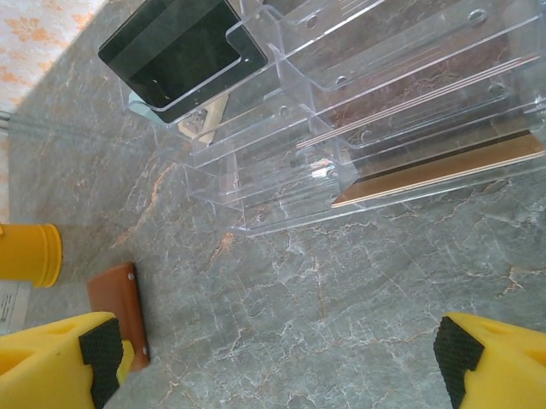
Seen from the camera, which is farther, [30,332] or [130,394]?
[130,394]

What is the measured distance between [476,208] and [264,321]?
16.0cm

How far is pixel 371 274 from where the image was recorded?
20.2cm

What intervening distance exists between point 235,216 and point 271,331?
9.3cm

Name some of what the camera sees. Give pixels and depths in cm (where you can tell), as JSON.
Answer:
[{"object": "clear acrylic tiered organiser", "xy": [358, 128]}, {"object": "holder", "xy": [120, 308], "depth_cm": 33.3}, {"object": "thin tan strip", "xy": [444, 170], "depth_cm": 16.5}]

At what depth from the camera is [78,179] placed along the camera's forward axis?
44.7 centimetres

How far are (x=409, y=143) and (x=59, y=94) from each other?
0.53 meters

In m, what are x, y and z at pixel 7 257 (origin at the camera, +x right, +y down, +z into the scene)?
(-0.338, 0.070, 0.414)

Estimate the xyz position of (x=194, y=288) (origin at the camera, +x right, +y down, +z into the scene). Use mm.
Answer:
(-73, 77, 295)

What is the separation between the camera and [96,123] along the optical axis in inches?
16.73

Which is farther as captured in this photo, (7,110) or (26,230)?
(7,110)

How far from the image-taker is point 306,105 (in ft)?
0.58

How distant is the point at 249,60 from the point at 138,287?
10.79 inches

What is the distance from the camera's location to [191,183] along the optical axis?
0.31 m

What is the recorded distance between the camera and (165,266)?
12.66 inches

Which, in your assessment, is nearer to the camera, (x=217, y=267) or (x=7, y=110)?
(x=217, y=267)

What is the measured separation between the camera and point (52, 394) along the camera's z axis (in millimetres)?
67

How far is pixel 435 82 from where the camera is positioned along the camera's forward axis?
185 mm
